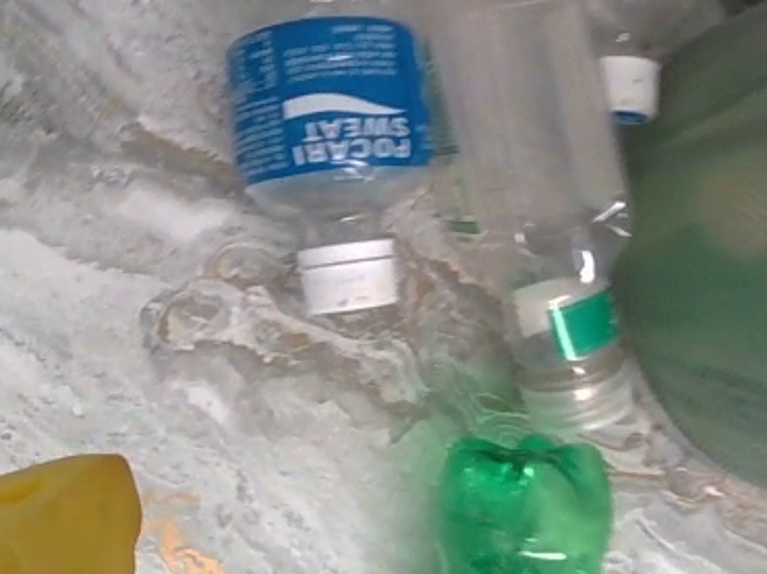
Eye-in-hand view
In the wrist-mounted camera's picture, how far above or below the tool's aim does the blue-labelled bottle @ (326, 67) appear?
Up: 0.1 centimetres
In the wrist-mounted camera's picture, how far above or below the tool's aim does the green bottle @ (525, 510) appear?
Down: 13.5 centimetres
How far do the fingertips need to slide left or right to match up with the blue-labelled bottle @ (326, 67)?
Left: 4.5 centimetres
